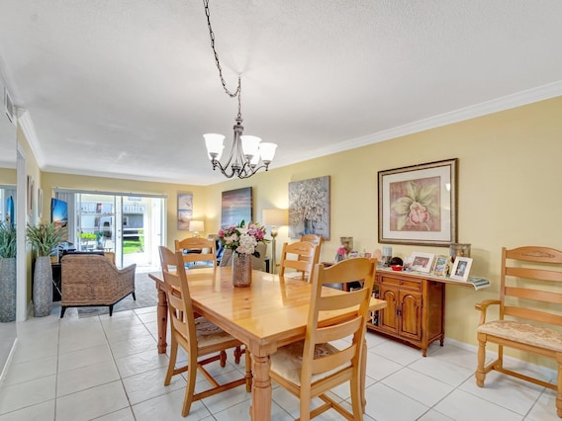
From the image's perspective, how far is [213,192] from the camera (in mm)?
7770

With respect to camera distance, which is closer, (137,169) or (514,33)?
(514,33)

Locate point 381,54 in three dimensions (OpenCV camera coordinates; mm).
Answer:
(680, -1056, 1995)

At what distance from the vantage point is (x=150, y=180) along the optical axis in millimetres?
7241

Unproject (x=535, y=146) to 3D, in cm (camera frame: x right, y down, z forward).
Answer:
(218, -55, 254)

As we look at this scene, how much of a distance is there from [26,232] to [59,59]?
8.72ft

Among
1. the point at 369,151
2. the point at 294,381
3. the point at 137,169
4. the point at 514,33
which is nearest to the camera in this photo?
the point at 294,381

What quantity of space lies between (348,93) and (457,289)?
7.31 ft

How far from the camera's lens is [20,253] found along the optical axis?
11.4 feet

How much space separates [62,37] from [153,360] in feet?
8.45

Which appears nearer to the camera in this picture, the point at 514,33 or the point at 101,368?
the point at 514,33

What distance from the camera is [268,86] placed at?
244 centimetres

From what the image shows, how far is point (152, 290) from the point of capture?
527 centimetres

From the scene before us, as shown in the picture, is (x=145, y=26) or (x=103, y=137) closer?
(x=145, y=26)

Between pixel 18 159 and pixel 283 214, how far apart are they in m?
3.53

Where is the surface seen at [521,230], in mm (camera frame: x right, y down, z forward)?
(2121, 179, 2614)

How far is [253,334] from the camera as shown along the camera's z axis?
1327 millimetres

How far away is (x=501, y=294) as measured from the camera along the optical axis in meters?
2.54

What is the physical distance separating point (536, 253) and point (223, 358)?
9.02ft

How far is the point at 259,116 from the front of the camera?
311cm

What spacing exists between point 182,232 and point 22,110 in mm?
5204

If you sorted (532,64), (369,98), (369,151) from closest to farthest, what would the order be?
1. (532,64)
2. (369,98)
3. (369,151)

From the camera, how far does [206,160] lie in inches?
207
